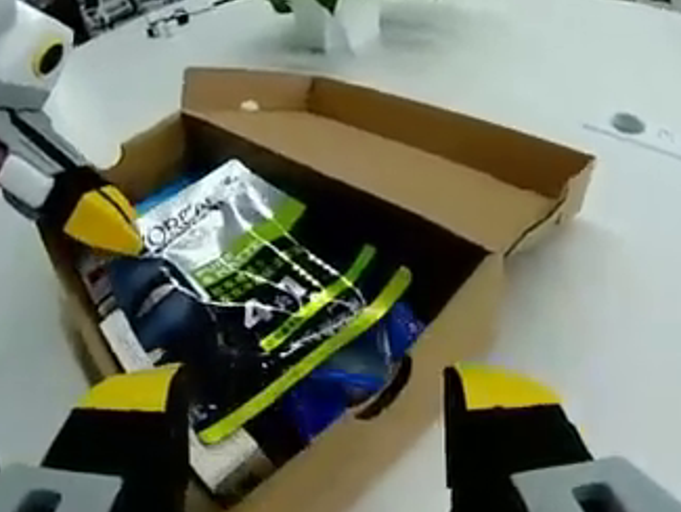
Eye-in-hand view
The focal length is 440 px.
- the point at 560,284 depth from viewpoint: 10.5 inches
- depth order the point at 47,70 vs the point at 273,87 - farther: the point at 273,87
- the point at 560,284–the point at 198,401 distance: 8.9 inches
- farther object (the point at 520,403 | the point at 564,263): the point at 564,263
